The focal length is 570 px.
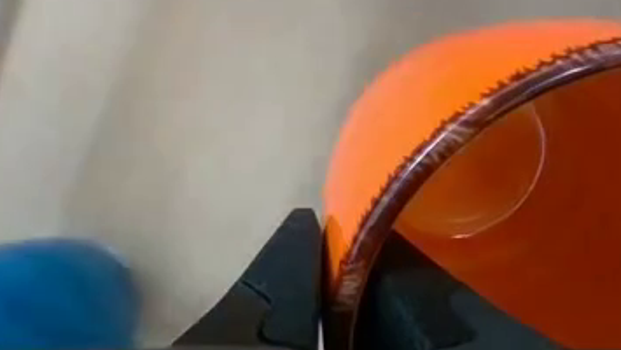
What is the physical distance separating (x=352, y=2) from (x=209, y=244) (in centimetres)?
10.8

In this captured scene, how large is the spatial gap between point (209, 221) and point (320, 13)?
0.297 ft

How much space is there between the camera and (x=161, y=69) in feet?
0.69

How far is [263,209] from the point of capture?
8.68 inches

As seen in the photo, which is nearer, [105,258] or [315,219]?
[315,219]

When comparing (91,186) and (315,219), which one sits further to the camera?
(91,186)

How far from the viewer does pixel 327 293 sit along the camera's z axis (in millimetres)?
80

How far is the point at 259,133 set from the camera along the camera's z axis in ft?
0.70

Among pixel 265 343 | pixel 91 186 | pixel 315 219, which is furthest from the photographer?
pixel 91 186

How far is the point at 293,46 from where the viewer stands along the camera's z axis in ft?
0.67

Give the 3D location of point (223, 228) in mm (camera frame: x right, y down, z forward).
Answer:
(-35, 21, 224)

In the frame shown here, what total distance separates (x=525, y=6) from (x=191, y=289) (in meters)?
0.17

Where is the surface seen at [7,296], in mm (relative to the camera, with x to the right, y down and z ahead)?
(-86, 34, 158)

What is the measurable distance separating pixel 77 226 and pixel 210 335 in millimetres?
185

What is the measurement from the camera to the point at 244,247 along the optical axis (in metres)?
0.23

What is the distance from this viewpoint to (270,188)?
219 mm

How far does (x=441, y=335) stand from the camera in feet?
0.21

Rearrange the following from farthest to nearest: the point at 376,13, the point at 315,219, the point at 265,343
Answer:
the point at 376,13 > the point at 315,219 > the point at 265,343

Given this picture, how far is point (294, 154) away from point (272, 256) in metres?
0.13

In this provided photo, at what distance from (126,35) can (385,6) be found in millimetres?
97

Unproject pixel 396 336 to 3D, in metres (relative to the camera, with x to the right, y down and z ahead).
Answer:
(0.010, 0.020, 0.070)

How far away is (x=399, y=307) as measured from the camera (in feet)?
0.23

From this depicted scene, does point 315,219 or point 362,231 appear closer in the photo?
point 362,231
